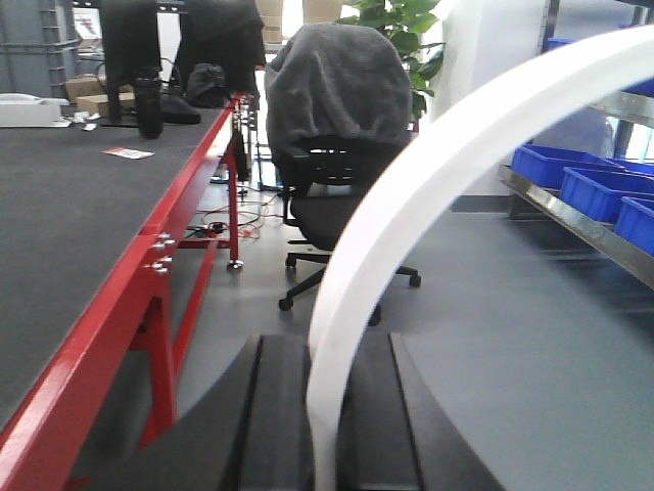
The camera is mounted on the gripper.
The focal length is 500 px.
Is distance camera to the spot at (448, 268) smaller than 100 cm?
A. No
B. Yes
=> A. No
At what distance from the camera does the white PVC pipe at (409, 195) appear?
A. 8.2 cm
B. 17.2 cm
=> A. 8.2 cm
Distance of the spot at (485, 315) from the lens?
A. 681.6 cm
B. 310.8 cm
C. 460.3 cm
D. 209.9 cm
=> D. 209.9 cm
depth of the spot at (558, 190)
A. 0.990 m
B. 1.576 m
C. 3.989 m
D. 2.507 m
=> D. 2.507 m
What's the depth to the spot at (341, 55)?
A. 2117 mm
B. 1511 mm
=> A. 2117 mm
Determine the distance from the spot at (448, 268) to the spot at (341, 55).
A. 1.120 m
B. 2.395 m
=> A. 1.120 m
